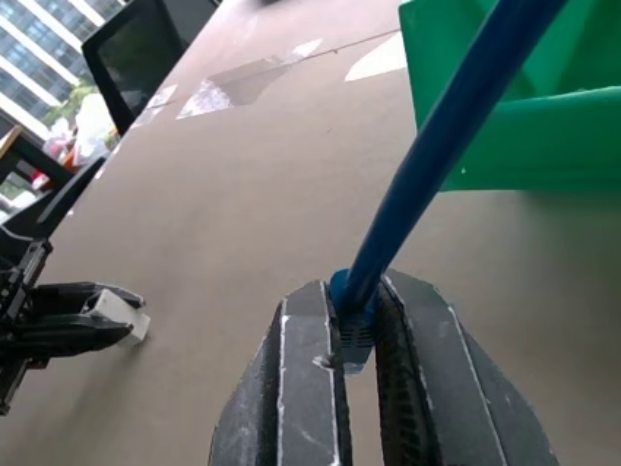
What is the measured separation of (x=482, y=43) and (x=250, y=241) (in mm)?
274

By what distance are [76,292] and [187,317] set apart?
0.225 feet

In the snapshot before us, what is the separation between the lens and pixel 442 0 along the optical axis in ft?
0.65

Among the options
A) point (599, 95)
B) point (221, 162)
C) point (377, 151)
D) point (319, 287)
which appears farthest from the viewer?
point (221, 162)

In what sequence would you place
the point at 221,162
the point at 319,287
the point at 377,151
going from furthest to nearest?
the point at 221,162 → the point at 377,151 → the point at 319,287

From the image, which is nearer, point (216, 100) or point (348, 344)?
point (348, 344)

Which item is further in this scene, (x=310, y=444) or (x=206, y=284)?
(x=206, y=284)

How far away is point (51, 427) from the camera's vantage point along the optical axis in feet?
1.17

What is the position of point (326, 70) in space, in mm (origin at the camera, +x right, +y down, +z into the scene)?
(11, -112, 400)

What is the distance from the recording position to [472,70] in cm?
6.2

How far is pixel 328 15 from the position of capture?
0.46 m

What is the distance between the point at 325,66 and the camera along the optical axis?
1.335 ft

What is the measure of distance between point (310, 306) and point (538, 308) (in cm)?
12.5

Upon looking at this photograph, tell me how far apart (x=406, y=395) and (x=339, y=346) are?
0.035 ft

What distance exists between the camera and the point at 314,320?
79 mm

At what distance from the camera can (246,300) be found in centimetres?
29.6

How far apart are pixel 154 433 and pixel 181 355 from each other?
42mm

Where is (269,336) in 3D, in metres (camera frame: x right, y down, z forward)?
(-0.006, 0.014, 0.078)

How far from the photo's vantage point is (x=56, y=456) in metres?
0.33

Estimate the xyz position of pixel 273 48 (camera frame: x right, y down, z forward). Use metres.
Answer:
(-0.032, -0.160, 0.499)

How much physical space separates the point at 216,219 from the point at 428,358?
0.31m

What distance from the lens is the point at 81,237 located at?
1.831 ft

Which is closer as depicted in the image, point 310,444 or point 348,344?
point 310,444
